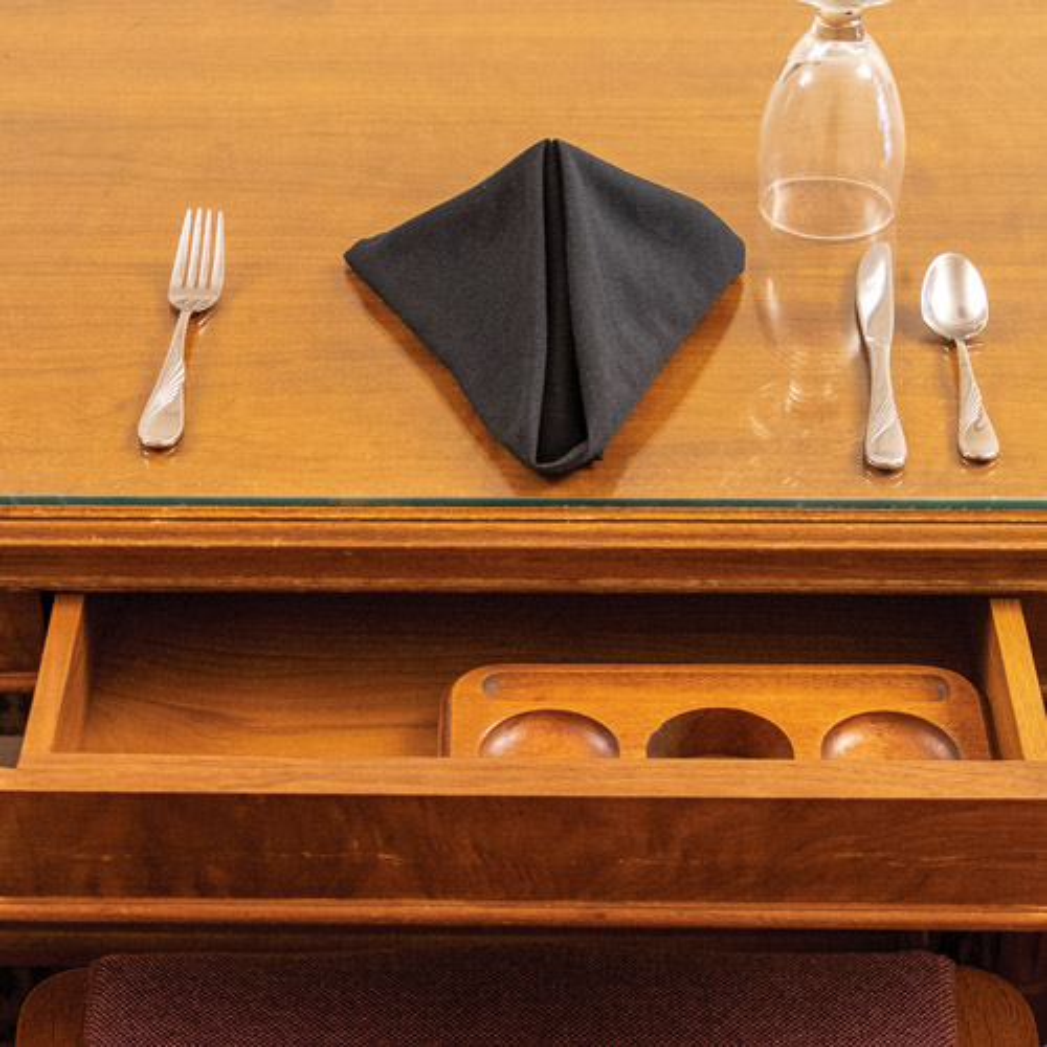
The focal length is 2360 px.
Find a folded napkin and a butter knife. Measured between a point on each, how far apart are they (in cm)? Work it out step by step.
Folded napkin: at (555, 296), depth ≈ 114.3 cm
Butter knife: at (880, 359), depth ≈ 114.1 cm
Gap in the image plane ≈ 16.0 cm
Depth gap = 114.3 - 114.1 = 0.2 cm
Straight-line distance = √(gap in the image plane² + depth gap²) = √(16.0² + 0.2²) = 16.0 cm
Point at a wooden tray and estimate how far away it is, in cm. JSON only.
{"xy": [717, 715], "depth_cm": 110.7}
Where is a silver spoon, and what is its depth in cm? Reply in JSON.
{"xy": [958, 325], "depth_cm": 116.3}
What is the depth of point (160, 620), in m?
1.19
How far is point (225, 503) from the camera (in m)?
1.07
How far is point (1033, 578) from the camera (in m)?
1.08
